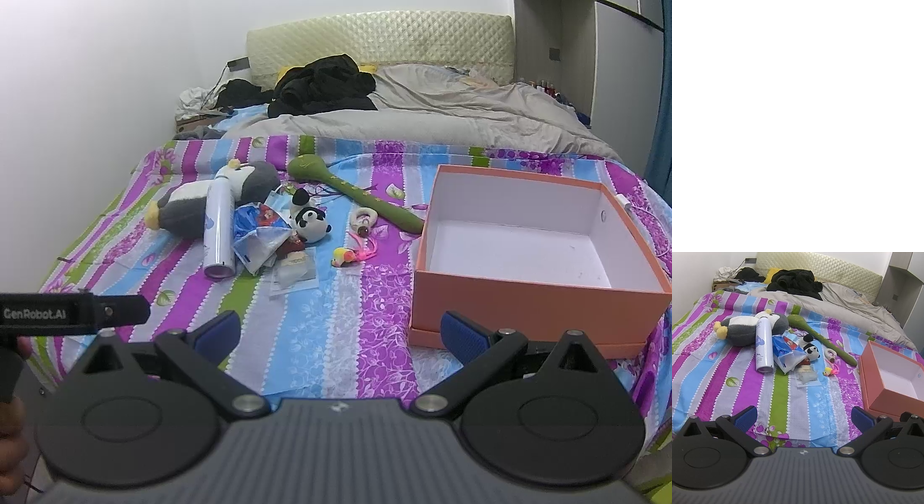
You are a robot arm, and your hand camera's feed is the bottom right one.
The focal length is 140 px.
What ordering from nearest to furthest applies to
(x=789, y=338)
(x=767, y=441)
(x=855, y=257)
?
(x=767, y=441) → (x=789, y=338) → (x=855, y=257)

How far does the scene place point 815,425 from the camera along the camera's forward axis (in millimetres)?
363

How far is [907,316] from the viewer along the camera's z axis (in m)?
1.52

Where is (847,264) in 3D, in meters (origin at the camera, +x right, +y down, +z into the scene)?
(0.664, -1.564, 1.449)

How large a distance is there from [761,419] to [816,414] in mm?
147

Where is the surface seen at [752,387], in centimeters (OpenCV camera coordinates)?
(-13.3, 2.6, 40.6)

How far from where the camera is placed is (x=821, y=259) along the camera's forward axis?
1458 mm

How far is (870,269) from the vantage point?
1.48 meters

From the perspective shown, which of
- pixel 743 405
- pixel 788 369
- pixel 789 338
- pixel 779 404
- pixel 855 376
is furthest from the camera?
pixel 789 338

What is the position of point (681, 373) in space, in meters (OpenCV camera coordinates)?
(-0.385, -0.012, 0.364)

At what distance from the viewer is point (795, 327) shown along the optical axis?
72.0cm

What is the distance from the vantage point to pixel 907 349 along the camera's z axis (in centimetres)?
78.1

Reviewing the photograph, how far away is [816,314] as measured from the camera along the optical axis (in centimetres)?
78.0

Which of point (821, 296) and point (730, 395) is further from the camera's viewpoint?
point (821, 296)

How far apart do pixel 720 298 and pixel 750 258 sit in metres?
1.42

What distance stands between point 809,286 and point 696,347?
958mm

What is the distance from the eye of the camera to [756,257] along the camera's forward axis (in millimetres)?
1451

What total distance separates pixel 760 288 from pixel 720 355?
80.6cm

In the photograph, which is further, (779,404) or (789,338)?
(789,338)

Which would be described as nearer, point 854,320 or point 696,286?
point 854,320

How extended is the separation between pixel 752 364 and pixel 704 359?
196 mm

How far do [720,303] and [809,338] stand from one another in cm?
65.3

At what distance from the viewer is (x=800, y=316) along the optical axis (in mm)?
745
